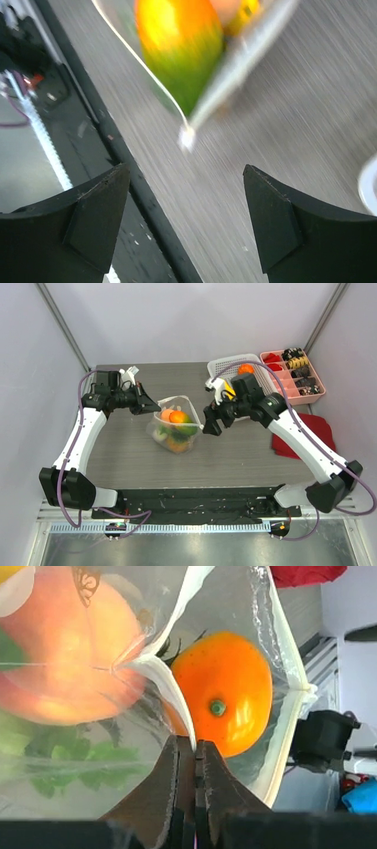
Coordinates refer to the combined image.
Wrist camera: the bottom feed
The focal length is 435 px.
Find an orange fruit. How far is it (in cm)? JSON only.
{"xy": [224, 694], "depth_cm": 19.5}
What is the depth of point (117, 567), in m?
0.17
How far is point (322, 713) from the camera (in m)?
0.62
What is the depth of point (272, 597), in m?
0.23
